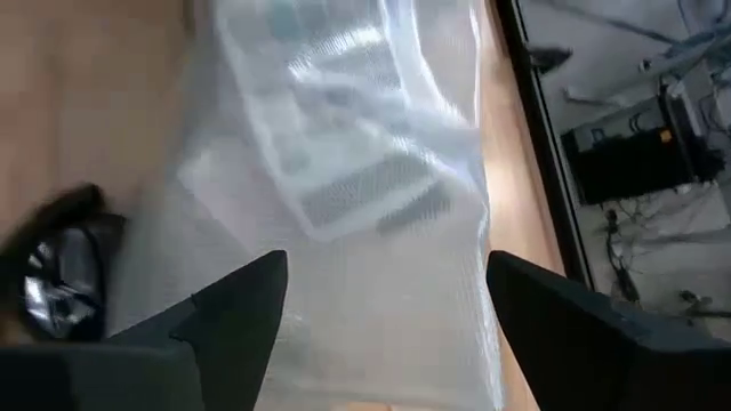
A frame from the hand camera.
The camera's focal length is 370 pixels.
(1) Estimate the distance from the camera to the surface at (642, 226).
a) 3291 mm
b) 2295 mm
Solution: b)
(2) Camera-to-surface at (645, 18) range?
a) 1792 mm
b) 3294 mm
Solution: b)
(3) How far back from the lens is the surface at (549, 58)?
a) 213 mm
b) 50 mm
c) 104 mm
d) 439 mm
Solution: d)
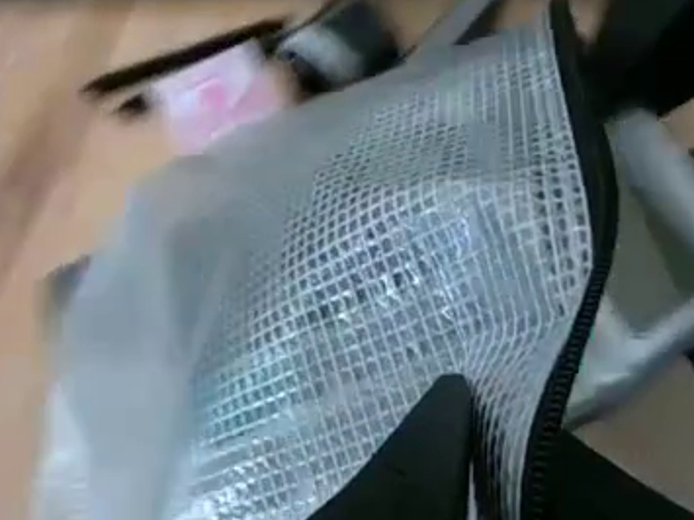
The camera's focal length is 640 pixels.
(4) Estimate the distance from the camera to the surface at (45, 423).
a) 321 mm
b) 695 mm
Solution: a)
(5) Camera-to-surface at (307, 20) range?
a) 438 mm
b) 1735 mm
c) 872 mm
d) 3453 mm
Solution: a)
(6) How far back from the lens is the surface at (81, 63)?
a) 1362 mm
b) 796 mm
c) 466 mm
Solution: c)
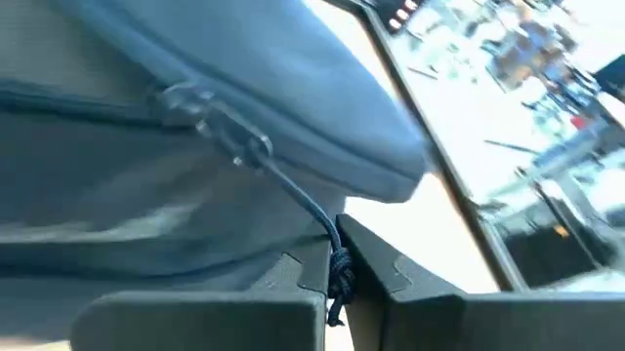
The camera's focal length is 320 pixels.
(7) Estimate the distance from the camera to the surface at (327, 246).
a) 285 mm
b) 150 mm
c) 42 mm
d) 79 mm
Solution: d)
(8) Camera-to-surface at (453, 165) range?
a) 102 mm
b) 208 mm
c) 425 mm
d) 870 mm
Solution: c)
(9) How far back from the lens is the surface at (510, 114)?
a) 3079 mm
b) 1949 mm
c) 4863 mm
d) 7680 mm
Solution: a)
